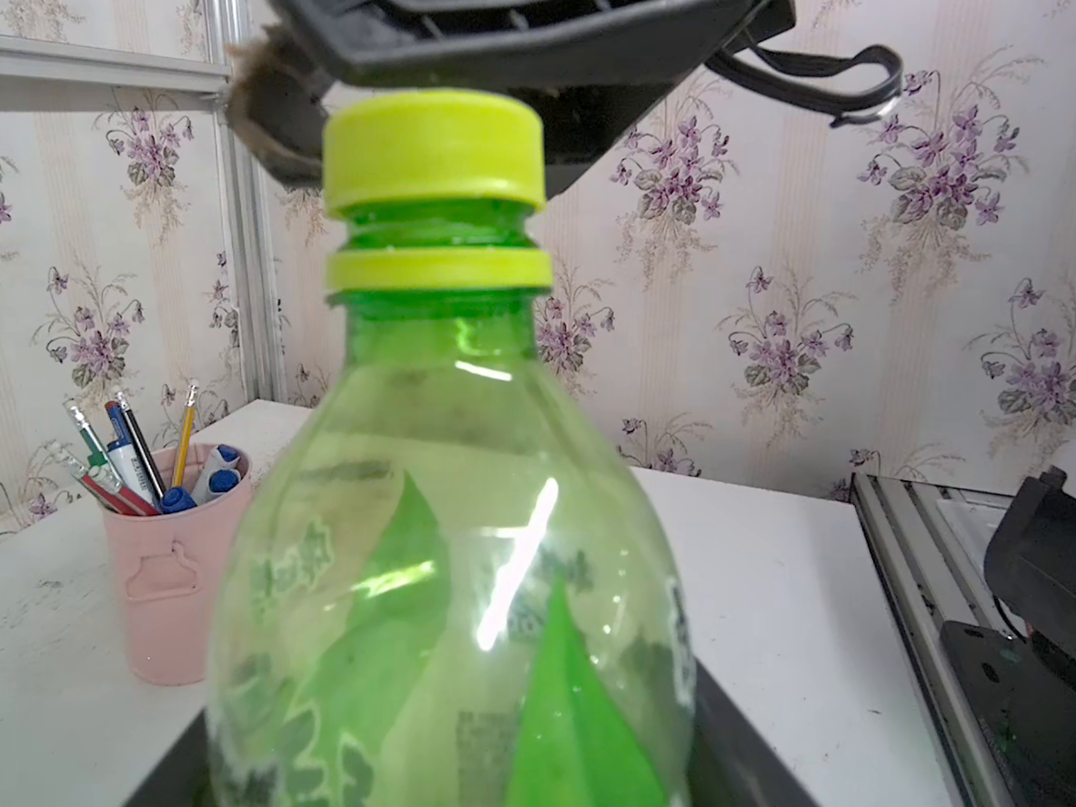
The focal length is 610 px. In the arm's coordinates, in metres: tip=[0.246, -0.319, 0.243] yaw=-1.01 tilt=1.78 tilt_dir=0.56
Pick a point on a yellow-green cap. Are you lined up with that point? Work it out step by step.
Yellow-green cap: pixel (432, 148)
Going straight down, the gripper lands at: (471, 679)
Error right in the image ≈ -0.004 m
Error up in the image ≈ -0.005 m (as if seen from straight overhead; perspective puts the point's pixel above the landing spot)
Image right, in the arm's axes = (cos(yaw), sin(yaw)) = (cos(-1.01), sin(-1.01)) = (0.532, -0.847)
Image up, in the arm's axes = (-sin(yaw), cos(yaw)) = (0.847, 0.532)
Move = error right × image right + error up × image up = -0.004 × (0.532, -0.847) + (-0.005) × (0.847, 0.532) = (-0.006, 0.001) m
New position = tip + move = (0.246, -0.319) + (-0.006, 0.001) = (0.240, -0.318) m
Length of the move = √((-0.006)² + 0.001²) = 0.006 m
Lined up (within 0.02 m)? 0.006 < 0.02, so yes
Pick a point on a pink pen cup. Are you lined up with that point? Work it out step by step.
Pink pen cup: pixel (164, 577)
Going straight down, the gripper lands at: (471, 679)
Error right in the image ≈ -0.185 m
Error up in the image ≈ 0.244 m
Image right, in the arm's axes = (cos(yaw), sin(yaw)) = (cos(-1.01), sin(-1.01)) = (0.532, -0.847)
Image up, in the arm's axes = (-sin(yaw), cos(yaw)) = (0.847, 0.532)
Move = error right × image right + error up × image up = -0.185 × (0.532, -0.847) + 0.244 × (0.847, 0.532) = (0.108, 0.287) m
New position = tip + move = (0.246, -0.319) + (0.108, 0.287) = (0.354, -0.032) m
Length of the move = √(0.108² + 0.287²) = 0.307 m
Lined up (within 0.02 m)? 0.307 ≥ 0.02, so no
